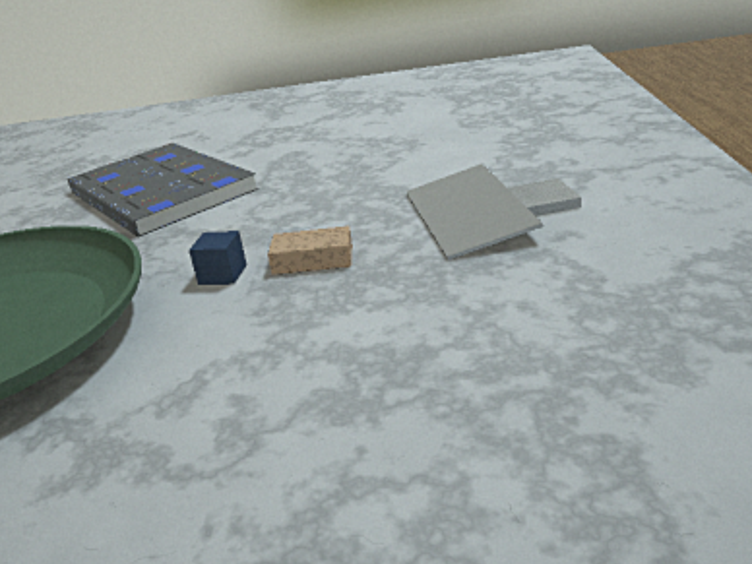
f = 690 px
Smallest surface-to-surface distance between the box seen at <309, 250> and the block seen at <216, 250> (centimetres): 2.3
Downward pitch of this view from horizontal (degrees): 29
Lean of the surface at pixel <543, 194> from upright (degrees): 88
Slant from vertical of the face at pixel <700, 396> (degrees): 90
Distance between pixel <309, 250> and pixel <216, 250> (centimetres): 6.8
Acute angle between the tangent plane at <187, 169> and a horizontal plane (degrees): 0
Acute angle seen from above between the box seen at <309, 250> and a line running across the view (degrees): 0
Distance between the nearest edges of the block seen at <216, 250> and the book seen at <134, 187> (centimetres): 11.1
